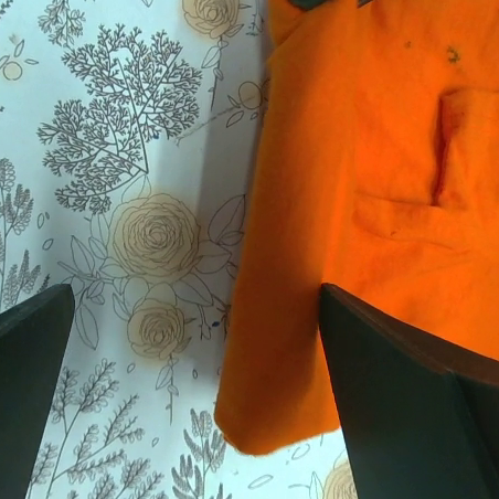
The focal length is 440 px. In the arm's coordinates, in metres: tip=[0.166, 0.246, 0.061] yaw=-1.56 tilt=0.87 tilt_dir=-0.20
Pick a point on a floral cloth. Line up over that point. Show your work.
Floral cloth: at (83, 107)
Spot straight below the gripper: (169, 278)
Offset right in the picture ≈ -0.037 m
Offset up in the picture ≈ 0.073 m
Picture right, in the arm's axes = (cos(yaw), sin(yaw)) = (cos(-1.56), sin(-1.56)) = (0.011, -1.000)
Picture up, in the arm's axes = (-sin(yaw), cos(yaw)) = (1.000, 0.011)
Move = offset right × picture right + offset up × picture up = -0.037 × (0.011, -1.000) + 0.073 × (1.000, 0.011) = (0.073, 0.038) m
Goal = tip + move = (0.166, 0.246) + (0.073, 0.038) = (0.239, 0.284) m
Length of the move = √(0.073² + 0.038²) = 0.082 m
Lined up before the move (within 0.02 m)? 0.082 ≥ 0.02, so no
